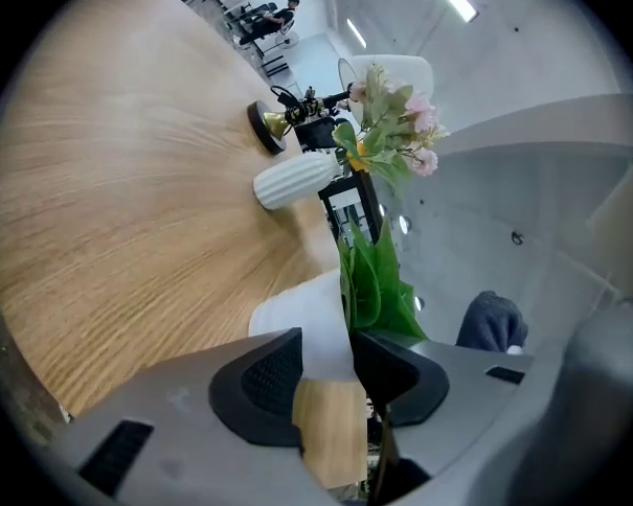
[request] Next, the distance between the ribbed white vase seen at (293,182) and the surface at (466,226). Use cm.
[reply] 404.9 centimetres.
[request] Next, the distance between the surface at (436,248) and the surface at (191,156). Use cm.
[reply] 531.8 centimetres.
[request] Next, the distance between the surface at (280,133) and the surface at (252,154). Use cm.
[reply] 12.4 centimetres.
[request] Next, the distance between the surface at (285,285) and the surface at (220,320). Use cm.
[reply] 12.0 centimetres.
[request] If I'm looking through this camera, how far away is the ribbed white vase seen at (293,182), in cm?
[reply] 20.0 centimetres.
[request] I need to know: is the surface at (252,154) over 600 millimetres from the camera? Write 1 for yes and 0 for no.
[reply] 0
